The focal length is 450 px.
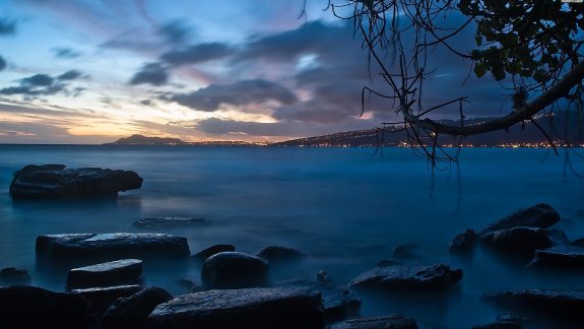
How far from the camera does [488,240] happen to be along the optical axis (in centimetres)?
1019

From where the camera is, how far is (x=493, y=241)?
997 centimetres

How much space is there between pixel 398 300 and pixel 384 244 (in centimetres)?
549

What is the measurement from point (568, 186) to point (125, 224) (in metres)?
25.3

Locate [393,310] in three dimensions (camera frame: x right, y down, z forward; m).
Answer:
(1.50, 2.16, 6.64)

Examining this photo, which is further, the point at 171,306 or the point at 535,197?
the point at 535,197

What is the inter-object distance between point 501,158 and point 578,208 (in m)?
60.7

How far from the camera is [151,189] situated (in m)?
26.2

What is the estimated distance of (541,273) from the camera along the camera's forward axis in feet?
26.7

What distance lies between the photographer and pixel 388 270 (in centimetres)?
770

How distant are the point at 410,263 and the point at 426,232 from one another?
445cm

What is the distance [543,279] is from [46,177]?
1696cm

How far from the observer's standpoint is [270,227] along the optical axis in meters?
14.9

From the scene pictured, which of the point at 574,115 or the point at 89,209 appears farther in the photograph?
the point at 89,209

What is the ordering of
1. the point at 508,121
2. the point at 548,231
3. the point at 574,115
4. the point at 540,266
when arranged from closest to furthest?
1. the point at 508,121
2. the point at 574,115
3. the point at 540,266
4. the point at 548,231

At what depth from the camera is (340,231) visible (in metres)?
14.2

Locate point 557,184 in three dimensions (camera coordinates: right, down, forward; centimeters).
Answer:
(1713, 128, 2914)

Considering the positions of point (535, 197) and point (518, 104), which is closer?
point (518, 104)

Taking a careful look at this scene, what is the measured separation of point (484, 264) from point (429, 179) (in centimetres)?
2570

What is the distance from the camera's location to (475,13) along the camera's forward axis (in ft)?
7.36

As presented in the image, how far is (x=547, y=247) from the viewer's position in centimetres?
918

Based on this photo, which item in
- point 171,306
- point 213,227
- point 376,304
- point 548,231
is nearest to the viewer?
point 171,306

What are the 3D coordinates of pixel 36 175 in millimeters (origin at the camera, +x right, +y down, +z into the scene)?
(-10186, 426, 17528)
